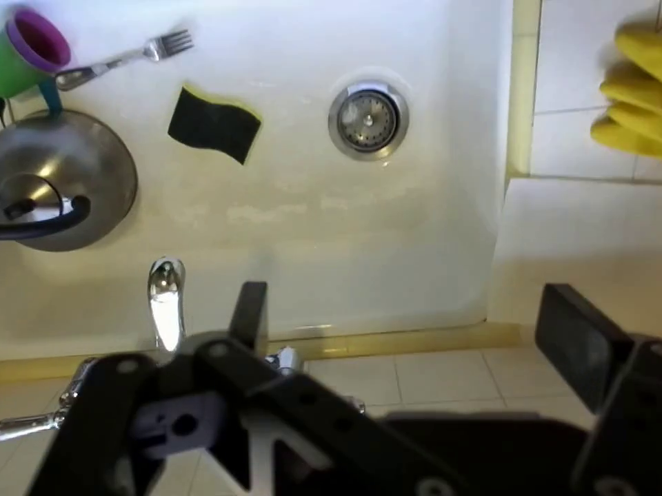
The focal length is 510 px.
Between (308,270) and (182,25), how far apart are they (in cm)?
37.8

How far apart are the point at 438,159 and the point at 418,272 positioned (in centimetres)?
16.3

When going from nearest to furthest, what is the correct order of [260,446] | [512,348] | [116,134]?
[260,446] < [512,348] < [116,134]

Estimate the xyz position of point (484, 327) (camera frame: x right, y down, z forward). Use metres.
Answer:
(0.196, 0.102, 0.658)

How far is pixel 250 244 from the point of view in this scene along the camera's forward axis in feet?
2.556

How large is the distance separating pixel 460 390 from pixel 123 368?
54.4cm

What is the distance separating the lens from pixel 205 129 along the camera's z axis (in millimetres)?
705

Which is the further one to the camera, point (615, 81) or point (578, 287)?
point (578, 287)

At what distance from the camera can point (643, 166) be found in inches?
22.01

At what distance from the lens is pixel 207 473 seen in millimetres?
527

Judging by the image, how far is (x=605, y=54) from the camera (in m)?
0.513

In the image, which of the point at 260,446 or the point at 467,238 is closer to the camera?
the point at 260,446

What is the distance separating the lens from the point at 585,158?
1.826 ft

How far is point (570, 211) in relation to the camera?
57.7 centimetres

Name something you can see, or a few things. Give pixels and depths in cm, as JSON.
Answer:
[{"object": "steel kettle", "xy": [90, 172], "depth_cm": 63.6}, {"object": "drain", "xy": [369, 121], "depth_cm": 71.0}, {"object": "fork", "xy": [158, 49], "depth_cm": 66.1}, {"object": "white sink", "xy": [304, 207], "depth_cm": 75.7}]

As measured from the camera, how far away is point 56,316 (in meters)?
0.720

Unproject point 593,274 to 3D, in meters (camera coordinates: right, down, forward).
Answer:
(0.307, 0.031, 0.609)

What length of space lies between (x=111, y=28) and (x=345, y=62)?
0.310m
